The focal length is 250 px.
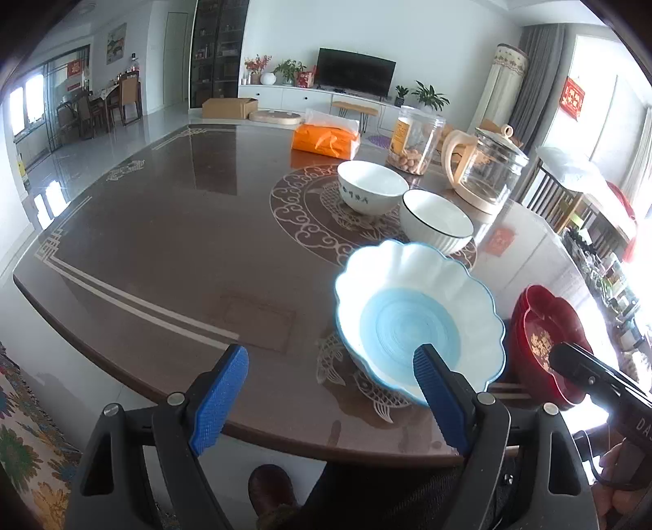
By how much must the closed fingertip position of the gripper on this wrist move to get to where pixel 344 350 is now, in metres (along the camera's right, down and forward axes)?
(0.014, 0.030, 0.098)

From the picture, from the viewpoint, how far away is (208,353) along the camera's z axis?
0.201 meters

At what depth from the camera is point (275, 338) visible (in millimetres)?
224

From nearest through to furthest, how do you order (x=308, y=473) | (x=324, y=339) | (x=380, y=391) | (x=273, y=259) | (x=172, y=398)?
(x=172, y=398)
(x=380, y=391)
(x=324, y=339)
(x=273, y=259)
(x=308, y=473)

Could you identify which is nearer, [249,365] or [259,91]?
[249,365]

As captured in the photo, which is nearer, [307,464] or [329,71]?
[307,464]

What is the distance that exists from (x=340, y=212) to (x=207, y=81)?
3.436m

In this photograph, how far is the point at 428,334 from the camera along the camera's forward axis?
0.795 feet

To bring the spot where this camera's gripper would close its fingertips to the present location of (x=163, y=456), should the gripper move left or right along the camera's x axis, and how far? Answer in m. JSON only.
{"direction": "left", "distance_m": 0.045}

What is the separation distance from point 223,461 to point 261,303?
688mm

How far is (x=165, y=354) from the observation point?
0.189m

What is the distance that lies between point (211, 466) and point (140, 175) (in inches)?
32.39

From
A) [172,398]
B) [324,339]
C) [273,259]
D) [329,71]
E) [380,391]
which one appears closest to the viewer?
[172,398]

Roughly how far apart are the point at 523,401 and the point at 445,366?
9.65 inches

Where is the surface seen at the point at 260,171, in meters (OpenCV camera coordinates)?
(-0.132, -0.208, 0.433)

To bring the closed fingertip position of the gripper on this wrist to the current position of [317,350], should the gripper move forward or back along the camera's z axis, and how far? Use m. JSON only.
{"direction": "forward", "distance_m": 0.093}

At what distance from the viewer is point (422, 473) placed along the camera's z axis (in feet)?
0.588

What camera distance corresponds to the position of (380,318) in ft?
0.805

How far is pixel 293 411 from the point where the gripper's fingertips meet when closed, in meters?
0.094

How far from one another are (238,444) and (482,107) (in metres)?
3.316

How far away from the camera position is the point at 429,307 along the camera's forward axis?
265mm

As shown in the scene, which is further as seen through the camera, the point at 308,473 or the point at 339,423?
the point at 308,473

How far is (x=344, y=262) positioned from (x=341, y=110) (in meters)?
2.763

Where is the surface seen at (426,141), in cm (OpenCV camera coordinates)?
(22.5, -32.5, 49.0)

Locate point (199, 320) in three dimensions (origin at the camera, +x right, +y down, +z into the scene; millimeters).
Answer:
(-128, 39, 220)

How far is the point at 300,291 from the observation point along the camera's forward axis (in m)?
0.266

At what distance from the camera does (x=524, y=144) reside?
1.629m
